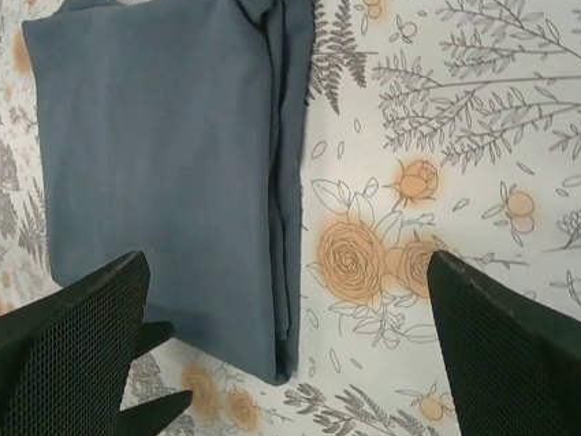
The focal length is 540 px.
If this image were displayed normally, would the part of the floral-print cloth near x=520, y=74 show up on the left or right half?
Right.
Is the blue cloth near x=171, y=97 closer to the left or right edge of the photo?
Left.
